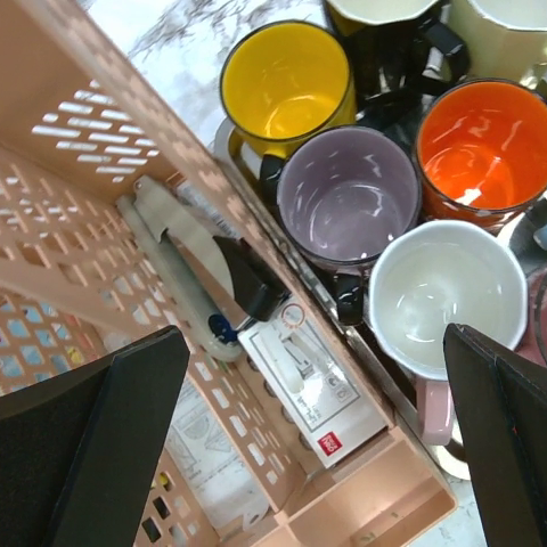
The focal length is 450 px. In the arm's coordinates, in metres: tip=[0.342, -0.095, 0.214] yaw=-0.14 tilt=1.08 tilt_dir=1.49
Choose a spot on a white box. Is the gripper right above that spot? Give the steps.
White box: pixel (309, 388)
Spot straight below the gripper: (345, 352)
Offset right in the picture ≈ -0.027 m
Offset up in the picture ≈ -0.022 m
Picture right, in the arm's axes = (cos(yaw), sin(yaw)) = (cos(-0.14), sin(-0.14)) = (0.990, -0.140)
Picture up, in the arm's axes = (-sin(yaw), cos(yaw)) = (0.140, 0.990)
Move = offset right × picture right + offset up × picture up = -0.027 × (0.990, -0.140) + (-0.022) × (0.140, 0.990) = (-0.030, -0.018) m
Goal = tip + move = (0.342, -0.095) + (-0.030, -0.018) = (0.312, -0.113) m
Distance to move = √((-0.030)² + (-0.018)²) = 0.035 m
Lined up (within 0.02 m)? 0.035 ≥ 0.02, so no
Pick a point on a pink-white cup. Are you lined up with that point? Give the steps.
Pink-white cup: pixel (446, 299)
Spot straight below the gripper: (345, 352)
Offset right in the picture ≈ 0.061 m
Offset up in the picture ≈ 0.030 m
Picture right, in the arm's axes = (cos(yaw), sin(yaw)) = (cos(-0.14), sin(-0.14)) = (0.990, -0.140)
Picture up, in the arm's axes = (-sin(yaw), cos(yaw)) = (0.140, 0.990)
Move = offset right × picture right + offset up × picture up = 0.061 × (0.990, -0.140) + 0.030 × (0.140, 0.990) = (0.065, 0.021) m
Goal = tip + move = (0.342, -0.095) + (0.065, 0.021) = (0.407, -0.074) m
Distance to move = √(0.065² + 0.021²) = 0.068 m
Lined up (within 0.02 m)? 0.068 ≥ 0.02, so no
